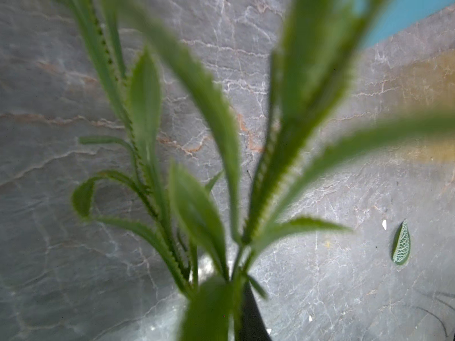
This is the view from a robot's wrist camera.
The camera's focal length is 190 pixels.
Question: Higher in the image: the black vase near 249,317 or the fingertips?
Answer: the fingertips

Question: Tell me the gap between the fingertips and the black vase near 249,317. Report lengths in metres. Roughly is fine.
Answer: 0.03 metres

